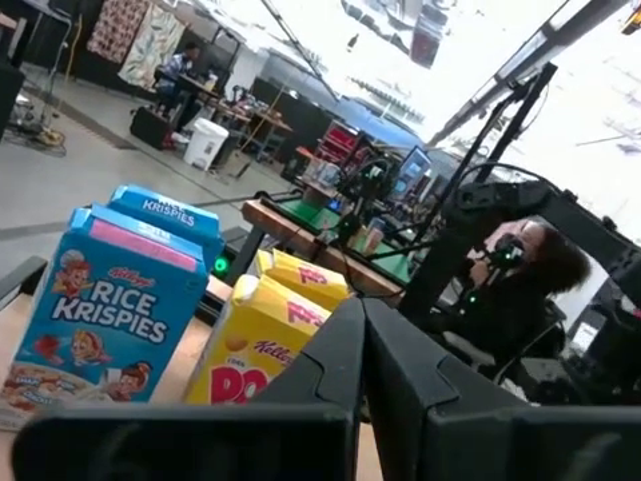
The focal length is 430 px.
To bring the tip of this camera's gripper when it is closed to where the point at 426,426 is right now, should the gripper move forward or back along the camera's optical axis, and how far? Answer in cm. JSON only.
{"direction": "back", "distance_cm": 5.1}

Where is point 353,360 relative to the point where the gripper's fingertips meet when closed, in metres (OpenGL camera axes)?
(-0.006, 0.000, 0.038)

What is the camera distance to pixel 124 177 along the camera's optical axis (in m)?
3.871

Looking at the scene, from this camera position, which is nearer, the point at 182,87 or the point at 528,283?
the point at 528,283

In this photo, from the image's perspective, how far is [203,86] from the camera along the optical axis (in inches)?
210.67

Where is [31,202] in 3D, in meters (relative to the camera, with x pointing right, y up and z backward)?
(-1.761, 0.231, -2.636)

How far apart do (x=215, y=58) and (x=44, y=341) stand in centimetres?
572.6

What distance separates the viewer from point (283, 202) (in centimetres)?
205.9

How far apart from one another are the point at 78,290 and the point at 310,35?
5441mm

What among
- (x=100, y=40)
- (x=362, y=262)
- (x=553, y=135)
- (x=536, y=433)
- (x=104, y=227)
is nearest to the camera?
(x=536, y=433)

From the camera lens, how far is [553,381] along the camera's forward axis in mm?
485

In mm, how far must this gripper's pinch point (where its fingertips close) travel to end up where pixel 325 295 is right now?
209

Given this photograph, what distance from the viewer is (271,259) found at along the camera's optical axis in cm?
31.1

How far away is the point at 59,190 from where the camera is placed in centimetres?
295.7

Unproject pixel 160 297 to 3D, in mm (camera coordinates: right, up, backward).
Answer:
(-87, -31, -236)

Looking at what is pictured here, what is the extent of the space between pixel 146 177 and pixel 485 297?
345.1 centimetres

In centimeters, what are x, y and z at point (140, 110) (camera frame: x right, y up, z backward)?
(-213.7, 154.9, -516.4)

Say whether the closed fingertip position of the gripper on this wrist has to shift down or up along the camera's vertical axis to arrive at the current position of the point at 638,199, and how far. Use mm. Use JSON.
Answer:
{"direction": "up", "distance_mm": 390}

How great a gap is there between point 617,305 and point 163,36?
5.922 meters

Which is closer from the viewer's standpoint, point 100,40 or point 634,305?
point 634,305

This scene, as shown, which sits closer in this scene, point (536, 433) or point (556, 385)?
point (536, 433)

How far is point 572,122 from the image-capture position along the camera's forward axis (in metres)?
3.988

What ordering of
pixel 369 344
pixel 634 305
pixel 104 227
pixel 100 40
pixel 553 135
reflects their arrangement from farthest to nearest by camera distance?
1. pixel 100 40
2. pixel 553 135
3. pixel 634 305
4. pixel 104 227
5. pixel 369 344

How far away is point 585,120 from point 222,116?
4011mm

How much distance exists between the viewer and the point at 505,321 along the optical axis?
1.807 meters

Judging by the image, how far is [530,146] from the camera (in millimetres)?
4187

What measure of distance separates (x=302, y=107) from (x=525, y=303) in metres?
4.144
